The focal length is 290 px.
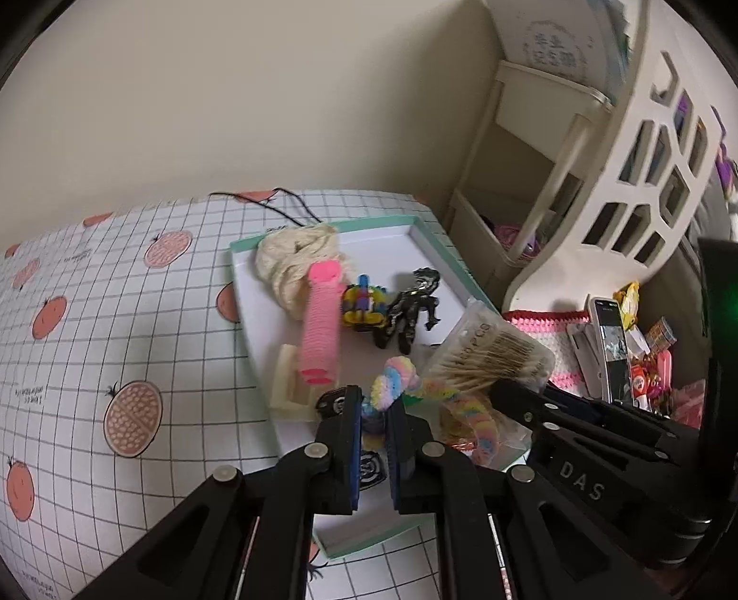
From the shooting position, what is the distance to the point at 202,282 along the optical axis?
0.889 feet

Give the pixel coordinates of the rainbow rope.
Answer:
(394, 380)

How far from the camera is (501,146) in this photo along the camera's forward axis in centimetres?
44.3

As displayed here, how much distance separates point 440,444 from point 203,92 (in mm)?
476

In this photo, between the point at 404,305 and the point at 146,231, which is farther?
the point at 146,231

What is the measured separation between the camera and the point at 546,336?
0.320 meters

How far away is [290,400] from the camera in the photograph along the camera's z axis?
7.17 inches

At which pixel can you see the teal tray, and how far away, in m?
(323,539), 0.145 m

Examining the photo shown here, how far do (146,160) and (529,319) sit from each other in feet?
1.979

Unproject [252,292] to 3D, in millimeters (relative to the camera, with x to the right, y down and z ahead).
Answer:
(-113, -9, 269)

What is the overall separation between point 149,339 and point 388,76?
0.455 meters

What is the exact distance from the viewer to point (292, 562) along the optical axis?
38 mm

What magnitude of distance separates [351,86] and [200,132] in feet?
0.771

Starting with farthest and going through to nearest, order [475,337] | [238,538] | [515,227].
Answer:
1. [515,227]
2. [475,337]
3. [238,538]

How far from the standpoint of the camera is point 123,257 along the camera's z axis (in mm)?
270

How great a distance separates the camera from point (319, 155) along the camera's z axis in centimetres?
42.5

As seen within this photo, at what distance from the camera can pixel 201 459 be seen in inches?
6.45

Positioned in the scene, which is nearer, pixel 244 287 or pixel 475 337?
pixel 475 337

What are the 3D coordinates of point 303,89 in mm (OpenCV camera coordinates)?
(-93, -306, 334)
